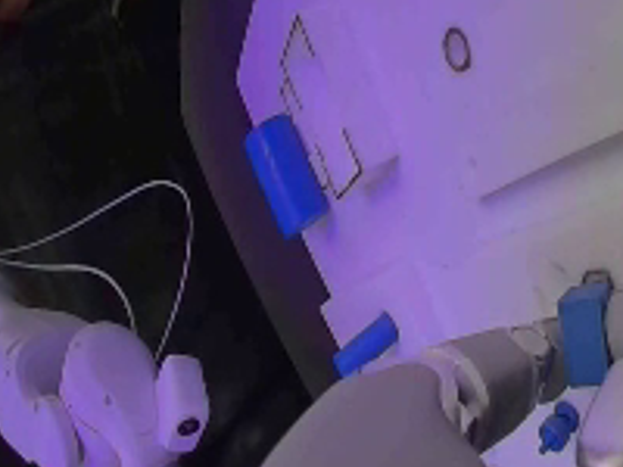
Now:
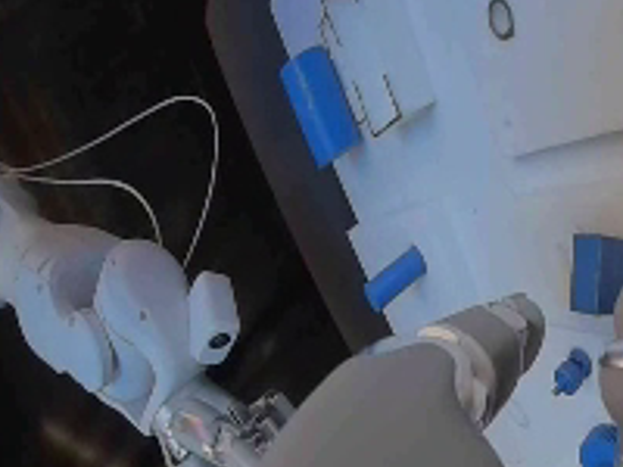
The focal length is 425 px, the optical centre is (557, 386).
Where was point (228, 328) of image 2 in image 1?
[197, 412]
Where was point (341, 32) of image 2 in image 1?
[300, 92]
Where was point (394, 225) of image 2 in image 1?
[364, 293]
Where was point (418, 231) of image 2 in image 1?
[389, 296]
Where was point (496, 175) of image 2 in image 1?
[464, 223]
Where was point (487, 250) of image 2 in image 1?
[460, 306]
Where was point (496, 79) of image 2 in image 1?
[457, 115]
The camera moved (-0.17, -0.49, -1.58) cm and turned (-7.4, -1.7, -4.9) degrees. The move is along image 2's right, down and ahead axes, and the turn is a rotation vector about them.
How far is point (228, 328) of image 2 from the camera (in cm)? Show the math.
In image 1: (197, 412)
Lens distortion: too large to triangulate
Depth by eye: about 26.6 cm
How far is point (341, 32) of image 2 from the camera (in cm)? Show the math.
In image 1: (300, 92)
Lens distortion: too large to triangulate
Depth by eye: about 17.7 cm
